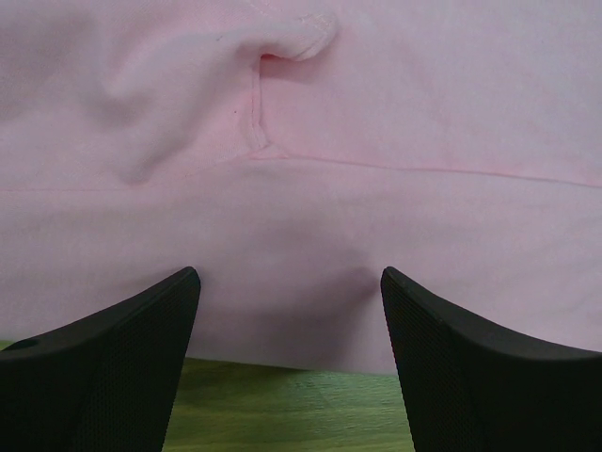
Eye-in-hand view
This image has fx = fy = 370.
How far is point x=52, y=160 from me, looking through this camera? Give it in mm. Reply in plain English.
Point x=52, y=160 sits about 141 mm away.
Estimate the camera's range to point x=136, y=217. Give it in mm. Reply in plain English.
Point x=136, y=217 sits about 145 mm away.
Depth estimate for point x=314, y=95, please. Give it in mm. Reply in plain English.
164 mm.
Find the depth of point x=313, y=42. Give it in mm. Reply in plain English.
161 mm from the camera.
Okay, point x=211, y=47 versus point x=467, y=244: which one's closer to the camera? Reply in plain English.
Point x=211, y=47, it seems.
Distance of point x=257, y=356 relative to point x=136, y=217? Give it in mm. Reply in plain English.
Best guess: 77 mm.
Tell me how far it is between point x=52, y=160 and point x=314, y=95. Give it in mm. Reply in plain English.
It's about 110 mm.
